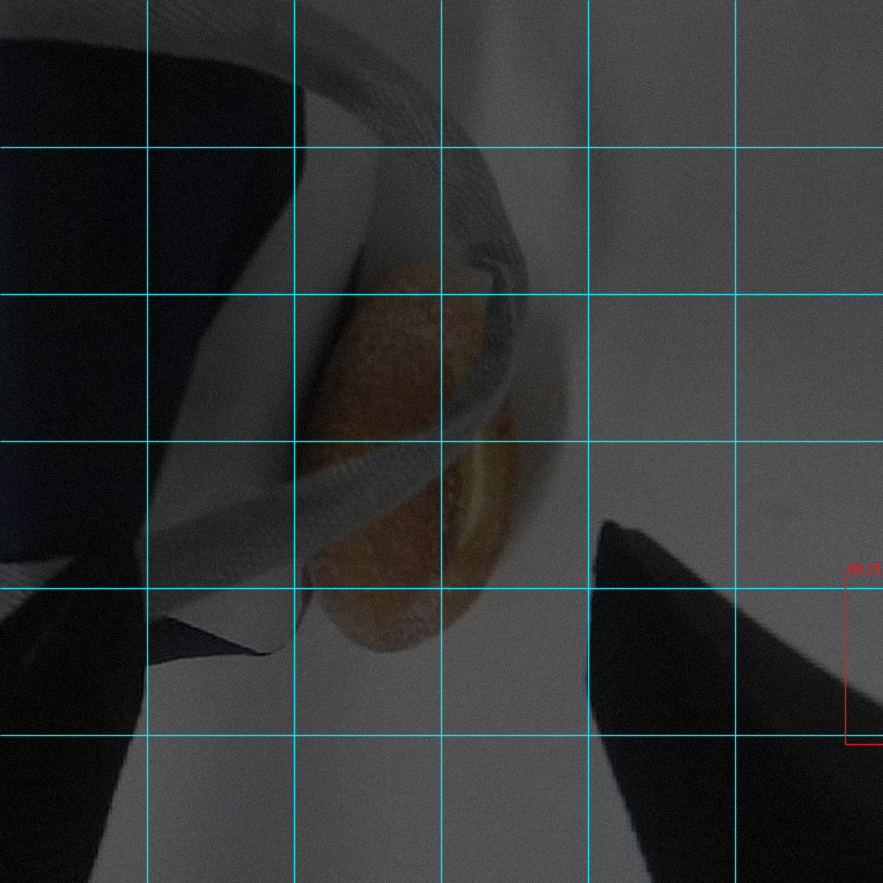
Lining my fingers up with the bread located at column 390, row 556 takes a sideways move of one centimetre to the right.
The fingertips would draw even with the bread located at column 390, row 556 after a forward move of ten centimetres.
